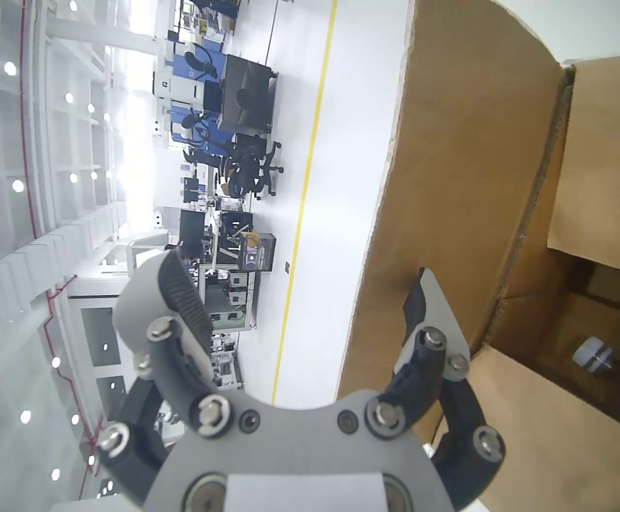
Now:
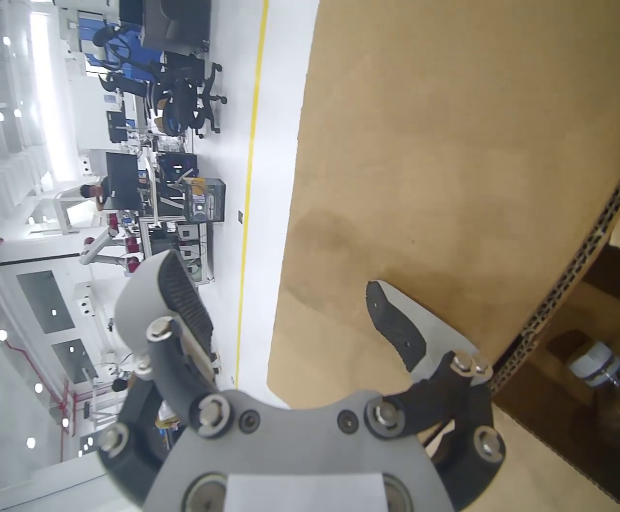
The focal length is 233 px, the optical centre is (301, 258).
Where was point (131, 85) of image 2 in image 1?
[206, 158]
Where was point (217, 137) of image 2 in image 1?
[272, 199]
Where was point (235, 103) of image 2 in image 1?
[290, 171]
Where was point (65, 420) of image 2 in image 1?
[91, 457]
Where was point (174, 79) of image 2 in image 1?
[243, 154]
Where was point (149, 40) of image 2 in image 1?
[225, 124]
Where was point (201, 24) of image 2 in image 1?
[266, 112]
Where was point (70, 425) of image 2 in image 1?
[95, 464]
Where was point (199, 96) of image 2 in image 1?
[261, 167]
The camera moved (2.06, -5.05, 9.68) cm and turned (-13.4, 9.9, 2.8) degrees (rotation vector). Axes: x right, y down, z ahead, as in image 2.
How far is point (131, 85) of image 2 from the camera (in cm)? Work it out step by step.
Same point in image 1: (206, 158)
Lens distortion: too large to triangulate
Estimated depth ≈ 257.0 cm
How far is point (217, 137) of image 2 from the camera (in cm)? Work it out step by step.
Same point in image 1: (272, 199)
Lens distortion: small
With the camera's turn undone = (272, 199) rotated by (13.4, -9.9, -2.8) degrees = (220, 135)
Parallax in x = 220 − 217 = 3 px, too small to triangulate
Estimated depth ≈ 267.6 cm
